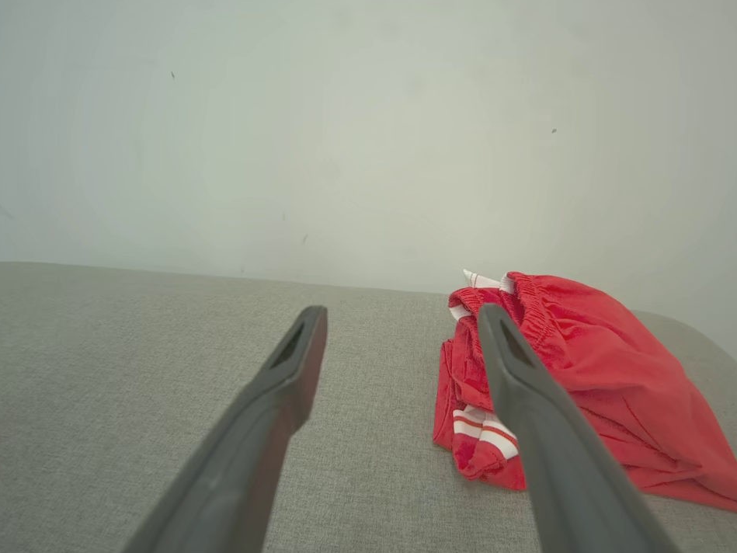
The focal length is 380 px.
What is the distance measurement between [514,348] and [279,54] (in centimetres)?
56.7

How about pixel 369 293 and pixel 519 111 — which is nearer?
pixel 369 293

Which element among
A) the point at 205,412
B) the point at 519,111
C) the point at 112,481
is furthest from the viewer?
the point at 519,111

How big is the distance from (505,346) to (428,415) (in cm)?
20.3

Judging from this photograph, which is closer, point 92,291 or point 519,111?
point 92,291

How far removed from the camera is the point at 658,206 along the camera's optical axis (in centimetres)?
51.4

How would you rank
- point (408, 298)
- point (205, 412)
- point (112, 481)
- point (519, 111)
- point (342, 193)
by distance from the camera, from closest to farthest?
point (112, 481) → point (205, 412) → point (408, 298) → point (519, 111) → point (342, 193)

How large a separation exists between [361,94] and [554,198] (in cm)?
31.5

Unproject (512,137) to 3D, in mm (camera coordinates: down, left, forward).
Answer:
(-195, -201, 518)

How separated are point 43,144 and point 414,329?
68.3 centimetres

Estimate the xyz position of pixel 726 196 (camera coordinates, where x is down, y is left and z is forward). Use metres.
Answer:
(-0.117, -0.520, 0.491)

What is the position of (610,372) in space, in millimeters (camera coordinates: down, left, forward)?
(60, -150, 221)

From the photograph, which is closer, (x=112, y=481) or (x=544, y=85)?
(x=112, y=481)

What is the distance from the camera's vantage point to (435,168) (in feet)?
1.82

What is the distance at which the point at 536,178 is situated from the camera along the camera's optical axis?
20.98 inches

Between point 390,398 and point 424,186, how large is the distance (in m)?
0.36

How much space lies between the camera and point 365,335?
1.196 feet

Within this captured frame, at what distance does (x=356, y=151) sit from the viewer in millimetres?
565

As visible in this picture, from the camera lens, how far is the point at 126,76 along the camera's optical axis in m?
0.58

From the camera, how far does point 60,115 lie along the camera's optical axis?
62.4 cm

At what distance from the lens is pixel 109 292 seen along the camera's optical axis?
1.467ft

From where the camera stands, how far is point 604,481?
0.182 ft
